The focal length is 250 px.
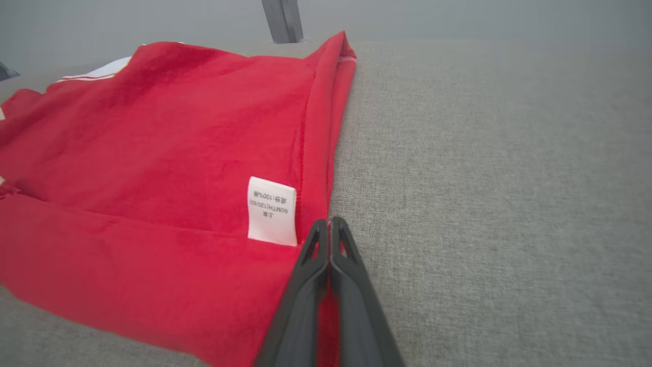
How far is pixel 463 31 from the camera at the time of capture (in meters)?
0.468

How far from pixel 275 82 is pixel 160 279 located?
0.538 ft

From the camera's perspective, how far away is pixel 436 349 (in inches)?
4.04

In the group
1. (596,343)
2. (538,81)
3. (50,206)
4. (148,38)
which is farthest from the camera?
(148,38)

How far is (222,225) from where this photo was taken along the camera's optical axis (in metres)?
0.137

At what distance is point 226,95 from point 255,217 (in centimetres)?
13.2

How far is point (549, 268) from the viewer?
0.115 m

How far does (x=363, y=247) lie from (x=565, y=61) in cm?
25.5

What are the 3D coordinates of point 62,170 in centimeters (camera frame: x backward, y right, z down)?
(-17.9, -19.6, -2.5)

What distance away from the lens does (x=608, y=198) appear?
0.130 metres

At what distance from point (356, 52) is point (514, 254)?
0.231 meters

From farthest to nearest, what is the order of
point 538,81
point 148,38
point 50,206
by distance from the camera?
point 148,38 → point 538,81 → point 50,206

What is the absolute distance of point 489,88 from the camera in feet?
0.632

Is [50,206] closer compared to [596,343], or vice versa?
[596,343]

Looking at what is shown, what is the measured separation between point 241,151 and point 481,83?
193 millimetres

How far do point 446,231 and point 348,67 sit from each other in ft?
0.539

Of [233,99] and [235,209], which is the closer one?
[235,209]

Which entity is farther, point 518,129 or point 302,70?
point 302,70

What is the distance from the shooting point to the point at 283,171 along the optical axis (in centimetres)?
14.9

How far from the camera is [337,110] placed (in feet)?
0.599

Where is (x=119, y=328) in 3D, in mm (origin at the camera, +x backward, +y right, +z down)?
(-108, -91, 55)

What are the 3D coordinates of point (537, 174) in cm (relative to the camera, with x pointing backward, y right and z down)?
(-14.2, 12.3, -1.7)

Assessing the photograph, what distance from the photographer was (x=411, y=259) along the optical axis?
123 millimetres
